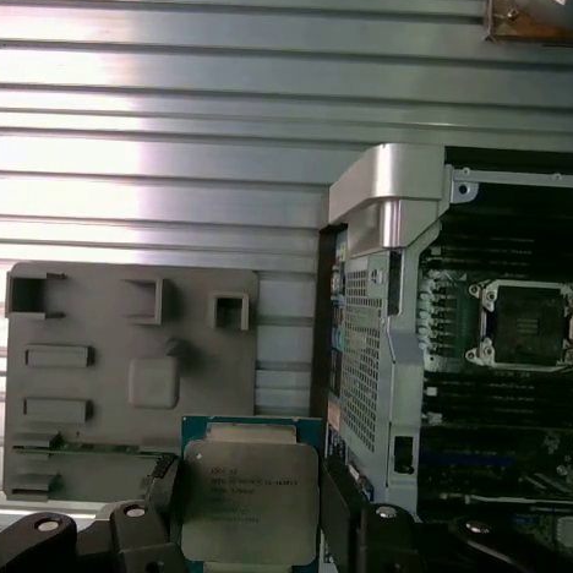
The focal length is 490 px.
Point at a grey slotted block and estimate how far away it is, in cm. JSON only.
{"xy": [131, 378], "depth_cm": 28.5}
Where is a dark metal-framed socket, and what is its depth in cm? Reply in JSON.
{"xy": [530, 323], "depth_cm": 40.6}
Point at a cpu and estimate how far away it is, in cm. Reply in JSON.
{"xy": [247, 497], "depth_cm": 15.1}
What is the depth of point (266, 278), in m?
0.429
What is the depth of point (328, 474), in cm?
14.1
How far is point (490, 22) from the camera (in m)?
0.423
